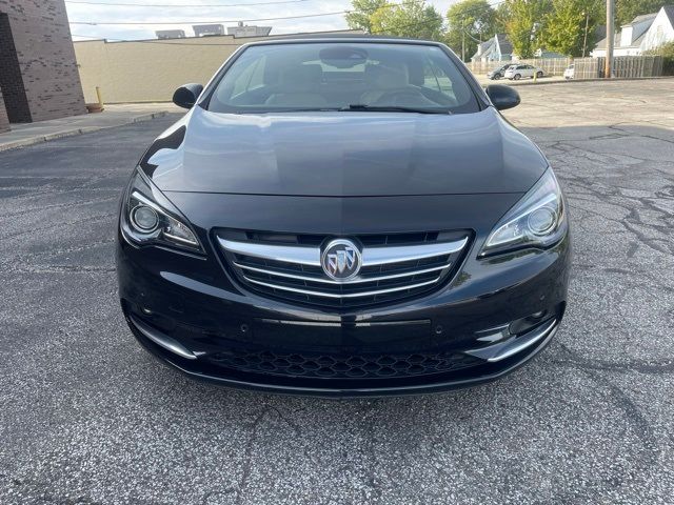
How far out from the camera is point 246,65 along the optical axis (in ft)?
11.2

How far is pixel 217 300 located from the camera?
183cm

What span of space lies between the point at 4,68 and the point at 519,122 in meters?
14.7

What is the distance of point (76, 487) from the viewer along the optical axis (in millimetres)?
1800

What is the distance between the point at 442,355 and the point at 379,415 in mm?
449

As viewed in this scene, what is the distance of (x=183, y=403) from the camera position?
7.26ft

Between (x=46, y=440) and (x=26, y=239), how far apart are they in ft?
9.92

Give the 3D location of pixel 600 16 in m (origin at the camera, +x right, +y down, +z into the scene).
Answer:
(25.63, -22.97, 52.25)

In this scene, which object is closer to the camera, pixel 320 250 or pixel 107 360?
pixel 320 250

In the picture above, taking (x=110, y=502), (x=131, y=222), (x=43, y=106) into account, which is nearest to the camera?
(x=110, y=502)

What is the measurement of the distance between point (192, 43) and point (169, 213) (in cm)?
3953

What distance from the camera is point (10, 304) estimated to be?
3.23m

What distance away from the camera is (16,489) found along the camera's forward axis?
1.79 metres

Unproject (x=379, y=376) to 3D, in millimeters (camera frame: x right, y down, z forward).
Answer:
(148, 429, 1864)

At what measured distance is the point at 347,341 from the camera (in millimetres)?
1784

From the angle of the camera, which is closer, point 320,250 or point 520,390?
point 320,250

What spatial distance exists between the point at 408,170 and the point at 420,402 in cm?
94

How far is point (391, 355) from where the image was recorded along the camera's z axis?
182cm

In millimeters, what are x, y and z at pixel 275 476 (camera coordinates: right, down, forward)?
(-211, 766, 1840)

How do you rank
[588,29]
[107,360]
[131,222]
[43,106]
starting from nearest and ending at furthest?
[131,222] < [107,360] < [43,106] < [588,29]

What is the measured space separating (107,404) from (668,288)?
10.3 feet

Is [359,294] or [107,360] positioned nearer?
[359,294]

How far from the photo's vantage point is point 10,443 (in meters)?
2.02
